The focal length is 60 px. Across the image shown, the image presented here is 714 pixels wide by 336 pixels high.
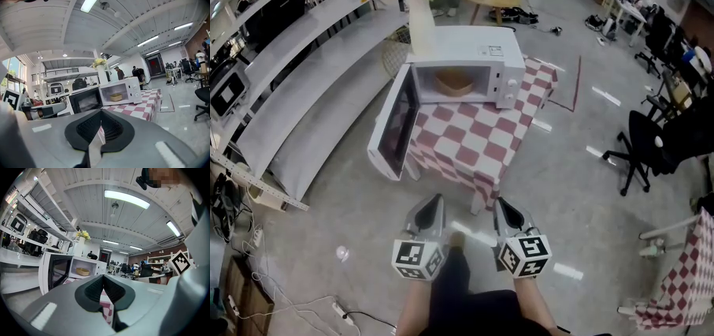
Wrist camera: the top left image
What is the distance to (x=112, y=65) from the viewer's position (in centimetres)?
524.9

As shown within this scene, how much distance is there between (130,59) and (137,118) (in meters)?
5.259

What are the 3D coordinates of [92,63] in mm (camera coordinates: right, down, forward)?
(-491, -783, 2113)

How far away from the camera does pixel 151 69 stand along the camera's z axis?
481.1 cm

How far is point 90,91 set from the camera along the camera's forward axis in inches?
20.76

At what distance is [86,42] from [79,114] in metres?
2.882

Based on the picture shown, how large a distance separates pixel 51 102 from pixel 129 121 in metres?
2.021

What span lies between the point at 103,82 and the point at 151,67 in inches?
252.30

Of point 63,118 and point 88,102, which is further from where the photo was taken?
point 88,102

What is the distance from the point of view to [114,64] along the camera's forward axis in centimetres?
524.0

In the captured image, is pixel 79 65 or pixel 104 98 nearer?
pixel 104 98

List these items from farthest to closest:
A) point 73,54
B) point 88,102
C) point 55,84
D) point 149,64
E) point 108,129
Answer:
point 149,64 > point 73,54 > point 55,84 > point 88,102 > point 108,129

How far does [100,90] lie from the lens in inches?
25.59

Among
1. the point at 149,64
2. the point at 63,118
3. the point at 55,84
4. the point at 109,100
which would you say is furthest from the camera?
the point at 149,64

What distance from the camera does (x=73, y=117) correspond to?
70mm

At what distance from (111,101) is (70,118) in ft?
1.943

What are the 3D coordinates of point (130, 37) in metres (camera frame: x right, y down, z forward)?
(1.297, -2.324, 2.264)

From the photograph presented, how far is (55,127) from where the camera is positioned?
0.140 ft

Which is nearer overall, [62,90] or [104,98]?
[104,98]

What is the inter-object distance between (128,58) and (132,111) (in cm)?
503.8

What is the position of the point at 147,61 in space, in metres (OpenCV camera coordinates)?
(4.376, -2.220, 4.828)

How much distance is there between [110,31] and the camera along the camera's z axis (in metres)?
1.763

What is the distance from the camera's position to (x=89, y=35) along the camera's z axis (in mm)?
1767
